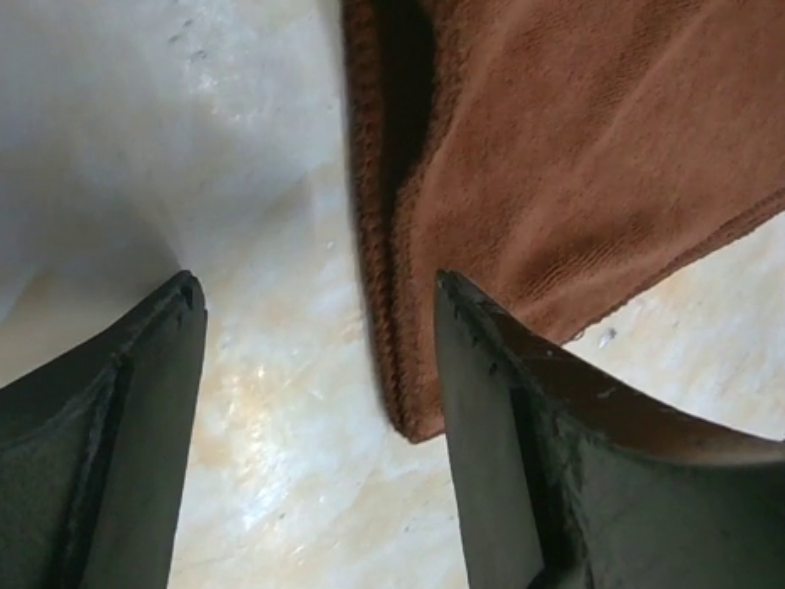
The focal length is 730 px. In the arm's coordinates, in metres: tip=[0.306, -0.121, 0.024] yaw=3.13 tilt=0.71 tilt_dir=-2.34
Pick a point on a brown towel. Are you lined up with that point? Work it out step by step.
Brown towel: at (623, 39)
Spot straight below the gripper: (281, 261)
Offset right in the picture: about 0.098 m
Offset up in the picture: about 0.042 m
Picture right, in the arm's axes = (cos(yaw), sin(yaw)) = (cos(3.13), sin(3.13)) = (-1.000, 0.012)
Picture up, in the arm's axes = (-sin(yaw), cos(yaw)) = (-0.012, -1.000)
Move = offset right * picture right + offset up * picture up = 0.098 * (-1.000, 0.012) + 0.042 * (-0.012, -1.000) = (-0.099, -0.041) m
Goal = tip + move = (0.306, -0.121) + (-0.099, -0.041) = (0.207, -0.162) m
Length of the move = sqrt((-0.099)^2 + (-0.041)^2) = 0.107 m
Lined up (within 0.02 m)? 0.107 >= 0.02, so no
